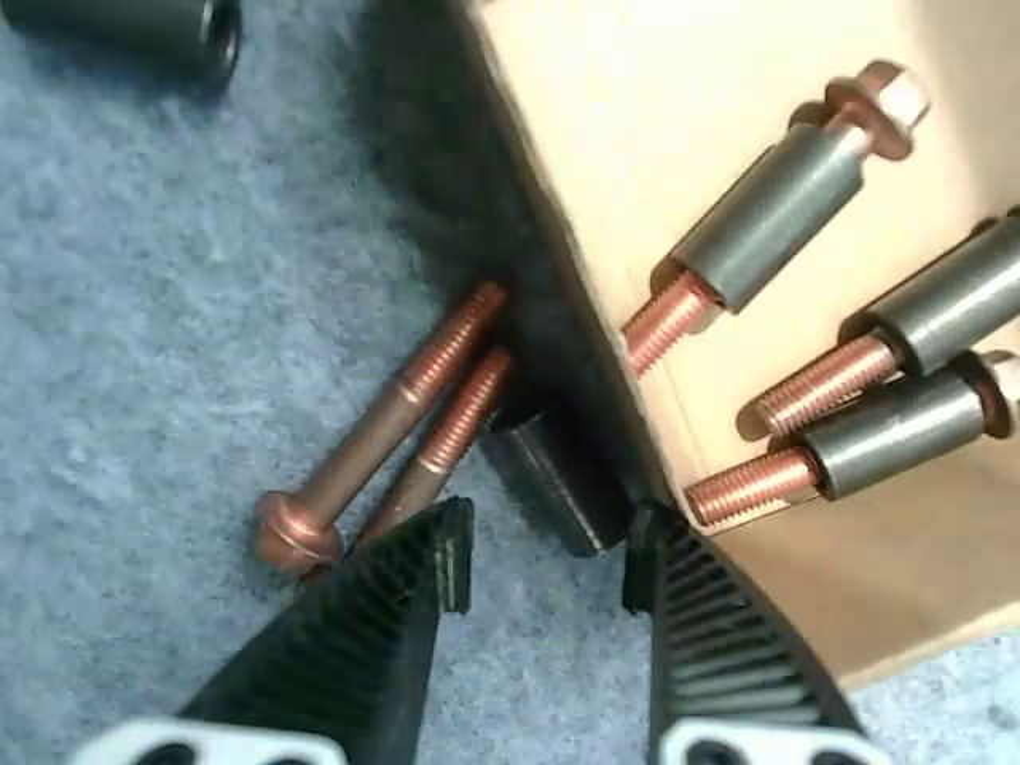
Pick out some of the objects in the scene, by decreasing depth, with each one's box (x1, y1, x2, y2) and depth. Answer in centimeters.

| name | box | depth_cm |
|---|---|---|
| copper-colored bolt | [685, 448, 821, 526] | 15.9 |
| copper-colored bolt | [754, 333, 900, 435] | 15.3 |
| copper-colored bolt | [359, 347, 513, 545] | 15.2 |
| copper-colored bolt | [257, 282, 507, 574] | 14.8 |
| cardboard box | [453, 0, 1020, 687] | 14.4 |
| copper-colored bolt | [622, 61, 929, 376] | 13.1 |

